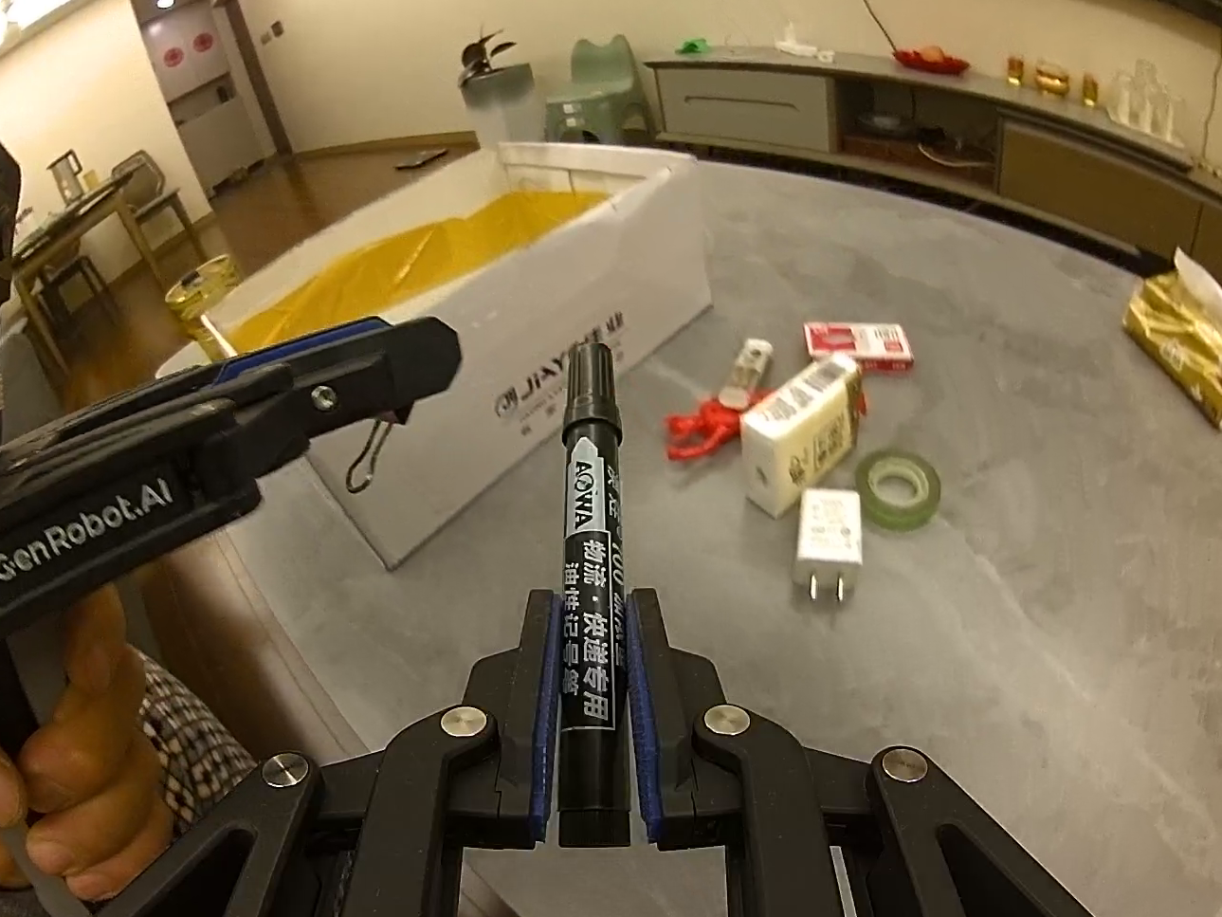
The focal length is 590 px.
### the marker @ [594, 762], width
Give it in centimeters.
1.2

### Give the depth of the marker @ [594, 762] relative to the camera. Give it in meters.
0.093

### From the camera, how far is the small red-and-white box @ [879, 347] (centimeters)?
33.3

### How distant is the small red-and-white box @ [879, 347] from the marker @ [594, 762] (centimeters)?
32.7

